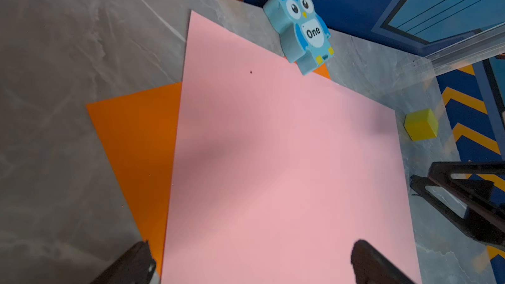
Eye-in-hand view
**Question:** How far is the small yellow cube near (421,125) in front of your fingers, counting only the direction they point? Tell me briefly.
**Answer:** 20.7cm in the pointing direction.

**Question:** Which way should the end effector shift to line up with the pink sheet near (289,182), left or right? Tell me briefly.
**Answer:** Right, that's it.

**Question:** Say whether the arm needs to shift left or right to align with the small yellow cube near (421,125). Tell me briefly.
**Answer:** Right, I think.

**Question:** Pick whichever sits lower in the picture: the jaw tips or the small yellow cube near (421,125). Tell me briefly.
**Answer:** The jaw tips are lower in the picture.

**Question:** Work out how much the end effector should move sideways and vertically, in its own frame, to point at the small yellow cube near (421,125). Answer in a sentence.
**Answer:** You'd move 23.8cm right and 3.7cm down.

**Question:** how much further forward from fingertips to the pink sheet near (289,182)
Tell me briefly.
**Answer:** 7.0cm forward.

